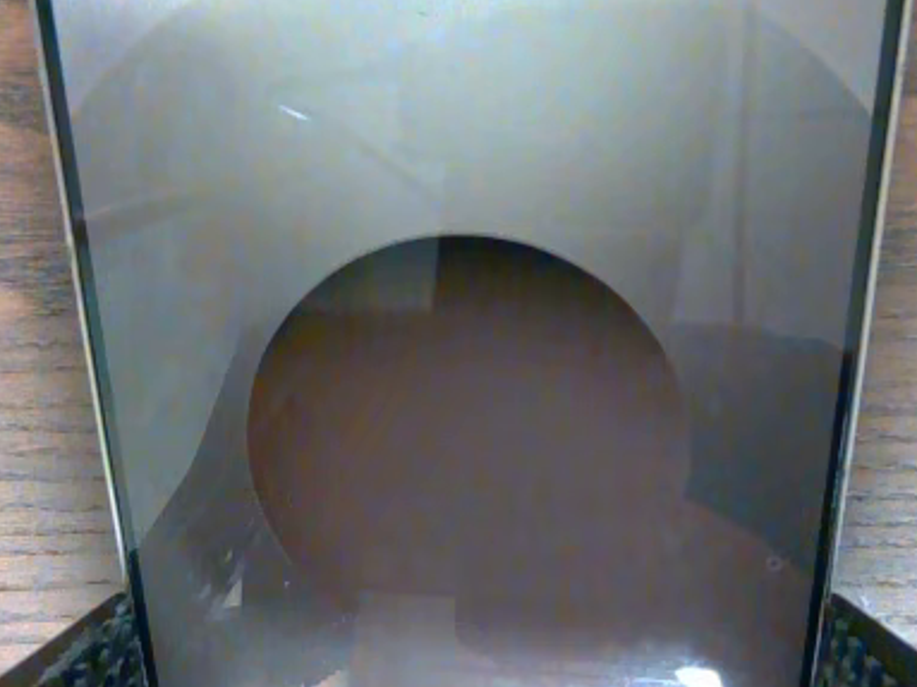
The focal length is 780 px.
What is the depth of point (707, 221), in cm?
7.8
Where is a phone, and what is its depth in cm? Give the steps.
Location: (475, 168)
Opposite edges: (92, 363), (860, 363)
Apparent size = 860 − 92 = 768 px
Physical size ≈ 8.2 cm
Distance from the camera = focal length × physical size ÷ apparent size = 780 × 8.2 ÷ 768 = 8.3 cm
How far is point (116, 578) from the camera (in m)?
0.10
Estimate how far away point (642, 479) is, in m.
0.09
